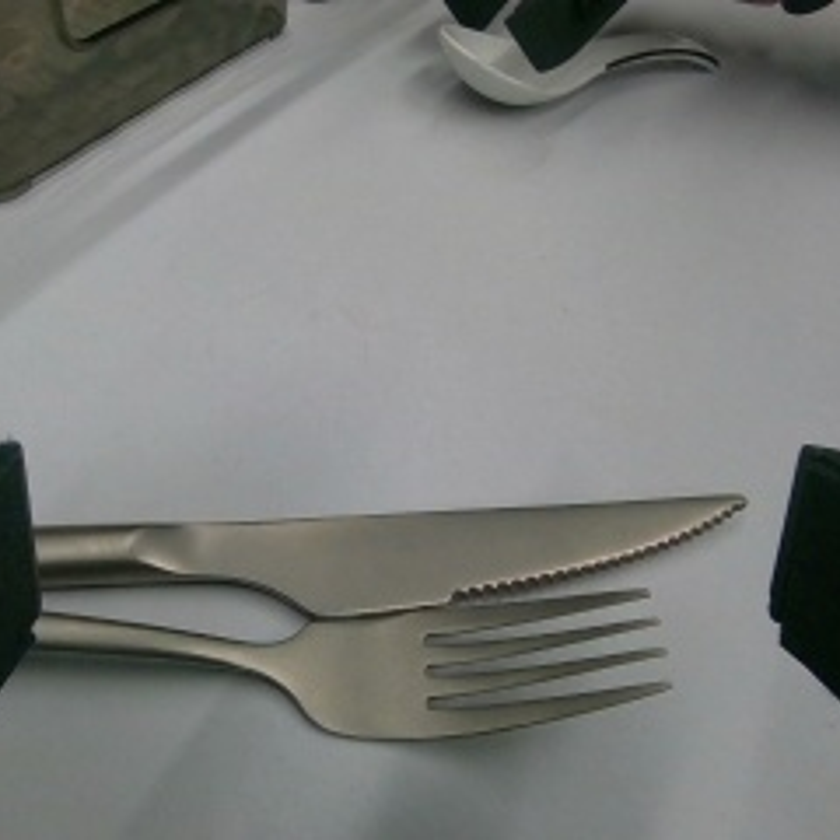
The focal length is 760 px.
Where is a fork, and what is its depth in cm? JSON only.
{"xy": [383, 677], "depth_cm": 13.8}
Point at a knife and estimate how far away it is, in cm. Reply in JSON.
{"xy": [400, 561], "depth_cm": 15.2}
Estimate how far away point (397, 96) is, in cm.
27.4
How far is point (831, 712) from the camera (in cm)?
14.3
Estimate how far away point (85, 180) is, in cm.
22.4
